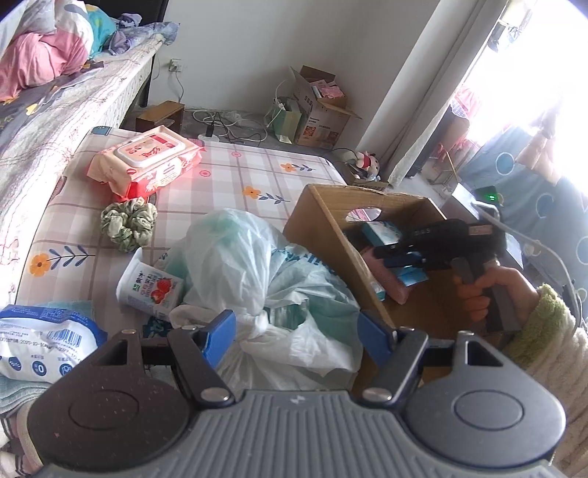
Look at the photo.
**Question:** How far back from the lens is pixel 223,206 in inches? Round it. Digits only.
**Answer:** 17

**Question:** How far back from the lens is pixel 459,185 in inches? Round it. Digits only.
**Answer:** 52

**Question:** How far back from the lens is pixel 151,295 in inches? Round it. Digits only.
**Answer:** 10

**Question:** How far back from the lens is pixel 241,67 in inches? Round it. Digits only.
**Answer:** 58

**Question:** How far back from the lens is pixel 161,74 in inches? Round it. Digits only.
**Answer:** 53

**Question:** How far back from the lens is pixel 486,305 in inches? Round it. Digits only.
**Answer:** 11

